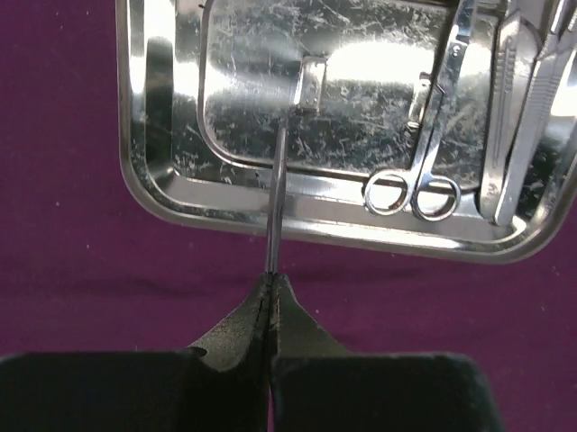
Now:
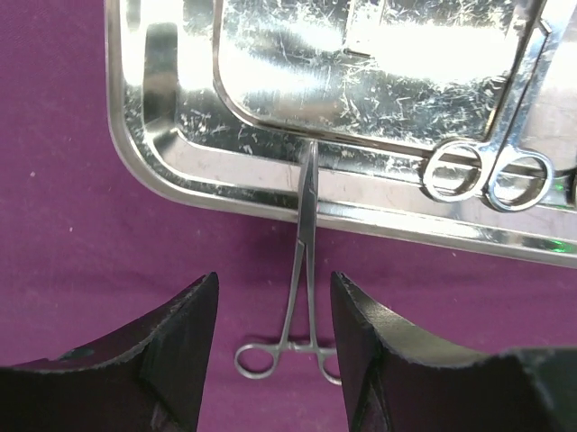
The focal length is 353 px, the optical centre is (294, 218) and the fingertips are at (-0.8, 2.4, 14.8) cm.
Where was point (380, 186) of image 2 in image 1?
[332, 205]
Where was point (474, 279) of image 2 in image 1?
[411, 274]
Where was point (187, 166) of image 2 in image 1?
[181, 195]
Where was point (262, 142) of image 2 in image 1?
[239, 175]
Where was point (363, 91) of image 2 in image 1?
[313, 135]
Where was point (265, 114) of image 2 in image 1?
[240, 154]
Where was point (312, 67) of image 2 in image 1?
[274, 119]
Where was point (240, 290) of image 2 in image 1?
[225, 289]
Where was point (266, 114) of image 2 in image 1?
[241, 154]
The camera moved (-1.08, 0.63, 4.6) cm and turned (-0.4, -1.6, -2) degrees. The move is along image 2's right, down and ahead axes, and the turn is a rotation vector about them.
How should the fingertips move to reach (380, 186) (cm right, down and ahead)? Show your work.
In image 1: (332, 205)
Lens distortion: small
Without the rotation = (332, 205) rotated by (0.4, 1.6, 2) degrees = (342, 204)
Parallax in x = 342 − 380 = -38 px
Pixels from centre = 342 − 294 = 48 px
Depth = (focal length × move right − pixels from centre × move ahead) / parallax = (353 × (-1.08) − 48 × 4.6) / (-38) = (-381.24 − 220.8) / (-38) = -602.04 / (-38) = 15.8 cm
Right of the camera = (x − centre x) × depth / focal length = (380 − 294) × 15.8 / 353 = 3.8 cm
Down from the camera = (y − centre y) × depth / focal length = (186 − 218) × 15.8 / 353 = -1.4 cm
From the fingertips = (right, down, depth) − fingertips = (3.8, -1.4, 15.8) − (-0.8, 2.4, 14.8) = (4.6, -3.8, 1.0) cm
Between the fingers? no
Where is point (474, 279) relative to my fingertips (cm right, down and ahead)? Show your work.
In image 1: (411, 274)
Lens distortion: small
Without the rotation = (411, 274) rotated by (0.4, 1.6, 2) degrees = (420, 276)
Parallax in x = 420 − 474 = -54 px
Pixels from centre = 420 − 294 = 126 px
Depth = (focal length × move right − pixels from centre × move ahead) / parallax = (353 × (-1.08) − 126 × 4.6) / (-54) = (-381.24 − 579.6) / (-54) = -960.84 / (-54) = 17.8 cm
Right of the camera = (x − centre x) × depth / focal length = (474 − 294) × 17.8 / 353 = 9.1 cm
Down from the camera = (y − centre y) × depth / focal length = (279 − 218) × 17.8 / 353 = 3.1 cm
From the fingertips = (right, down, depth) − fingertips = (9.1, 3.1, 17.8) − (-0.8, 2.4, 14.8) = (9.9, 0.7, 3.0) cm
Between the fingers? no
